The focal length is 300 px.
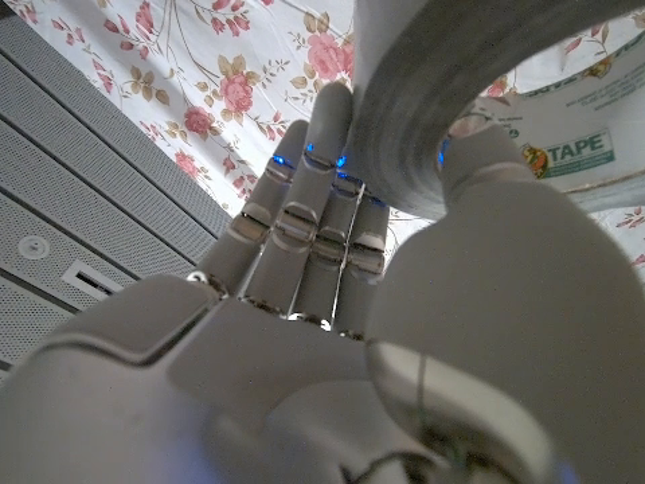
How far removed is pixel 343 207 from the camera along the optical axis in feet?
0.405

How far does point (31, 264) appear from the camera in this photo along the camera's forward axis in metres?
0.833

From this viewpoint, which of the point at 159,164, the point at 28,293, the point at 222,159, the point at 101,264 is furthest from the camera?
the point at 159,164

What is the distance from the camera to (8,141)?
819 mm

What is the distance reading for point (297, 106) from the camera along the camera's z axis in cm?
47.1

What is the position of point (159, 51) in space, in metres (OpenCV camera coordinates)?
(-0.237, -0.254, 0.428)

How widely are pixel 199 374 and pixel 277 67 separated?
18.23 inches

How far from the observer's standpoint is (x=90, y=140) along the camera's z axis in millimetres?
1000

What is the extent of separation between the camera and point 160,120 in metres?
0.490

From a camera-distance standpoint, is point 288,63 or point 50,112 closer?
point 288,63

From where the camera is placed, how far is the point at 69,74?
95.4 cm

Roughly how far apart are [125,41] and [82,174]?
76.8 cm

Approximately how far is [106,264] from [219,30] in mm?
910

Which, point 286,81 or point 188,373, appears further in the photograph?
point 286,81

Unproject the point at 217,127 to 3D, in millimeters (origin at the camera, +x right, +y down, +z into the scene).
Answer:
(-176, -176, 491)

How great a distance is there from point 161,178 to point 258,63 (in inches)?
37.92

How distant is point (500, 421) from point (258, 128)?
506mm

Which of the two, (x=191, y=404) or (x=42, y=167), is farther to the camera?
(x=42, y=167)

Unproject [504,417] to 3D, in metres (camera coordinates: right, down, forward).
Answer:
(0.028, 0.025, 0.046)

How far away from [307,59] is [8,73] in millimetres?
960

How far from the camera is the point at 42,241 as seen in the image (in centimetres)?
86.3

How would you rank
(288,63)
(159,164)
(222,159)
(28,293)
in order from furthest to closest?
(159,164)
(28,293)
(222,159)
(288,63)

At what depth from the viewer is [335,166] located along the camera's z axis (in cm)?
11.8
